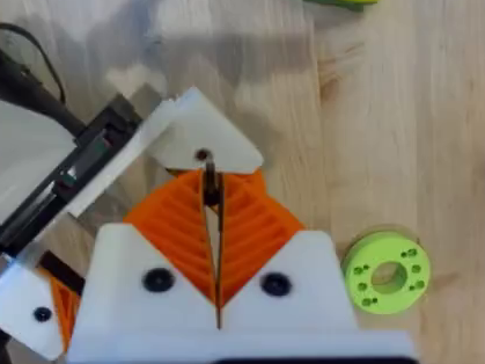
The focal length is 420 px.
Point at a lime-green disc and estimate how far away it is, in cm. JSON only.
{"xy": [387, 297], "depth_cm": 43.5}
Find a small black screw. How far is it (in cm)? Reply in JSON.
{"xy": [158, 279], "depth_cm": 13.6}
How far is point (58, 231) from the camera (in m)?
0.417
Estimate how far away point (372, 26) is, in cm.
38.3
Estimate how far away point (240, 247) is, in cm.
16.4
